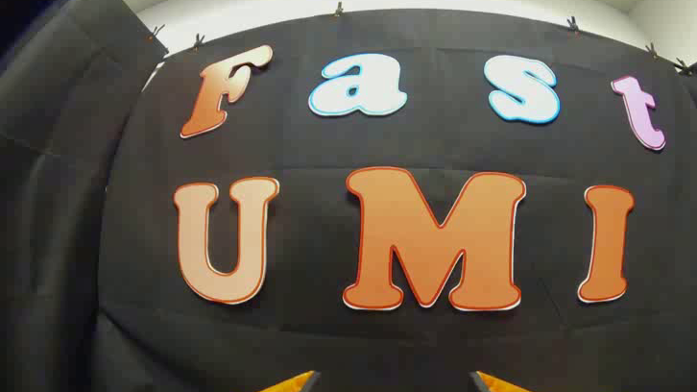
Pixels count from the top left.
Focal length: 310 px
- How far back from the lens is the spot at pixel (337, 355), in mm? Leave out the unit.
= 626
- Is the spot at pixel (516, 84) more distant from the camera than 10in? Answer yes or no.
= Yes.
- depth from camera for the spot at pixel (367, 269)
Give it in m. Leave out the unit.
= 0.641
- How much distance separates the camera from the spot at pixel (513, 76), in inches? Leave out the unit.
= 27.8
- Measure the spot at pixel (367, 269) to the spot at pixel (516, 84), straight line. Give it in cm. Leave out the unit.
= 67.7
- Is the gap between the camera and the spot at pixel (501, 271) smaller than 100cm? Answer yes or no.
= Yes.
